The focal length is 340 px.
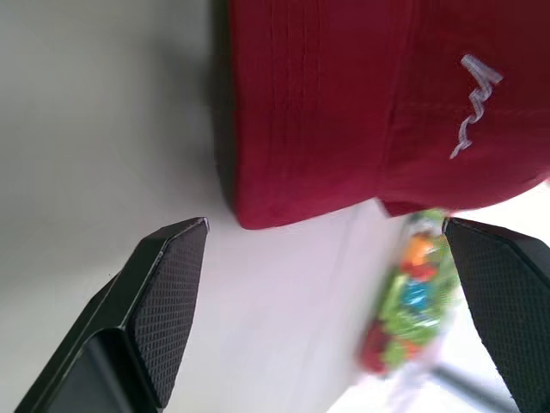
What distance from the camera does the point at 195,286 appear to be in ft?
0.30

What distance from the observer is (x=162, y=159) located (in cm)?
12.4

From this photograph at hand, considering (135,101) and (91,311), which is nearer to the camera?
(91,311)

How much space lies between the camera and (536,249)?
0.07 meters

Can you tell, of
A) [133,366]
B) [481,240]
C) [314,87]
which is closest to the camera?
[133,366]

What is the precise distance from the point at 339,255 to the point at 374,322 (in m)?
0.22

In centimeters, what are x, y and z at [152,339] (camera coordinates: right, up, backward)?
(-2.2, -2.5, -6.4)

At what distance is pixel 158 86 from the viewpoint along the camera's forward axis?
0.374 ft

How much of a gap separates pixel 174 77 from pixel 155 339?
8.8cm

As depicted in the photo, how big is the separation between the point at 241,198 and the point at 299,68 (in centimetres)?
5.7

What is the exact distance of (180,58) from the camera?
11.6cm

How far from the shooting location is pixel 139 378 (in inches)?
2.43

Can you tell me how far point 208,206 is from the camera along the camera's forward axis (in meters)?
0.15

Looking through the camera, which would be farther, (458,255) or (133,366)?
(458,255)

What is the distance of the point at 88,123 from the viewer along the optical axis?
0.337 ft

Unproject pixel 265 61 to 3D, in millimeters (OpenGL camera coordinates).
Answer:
(-2, 50, -118)

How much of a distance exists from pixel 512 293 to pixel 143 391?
7.7cm
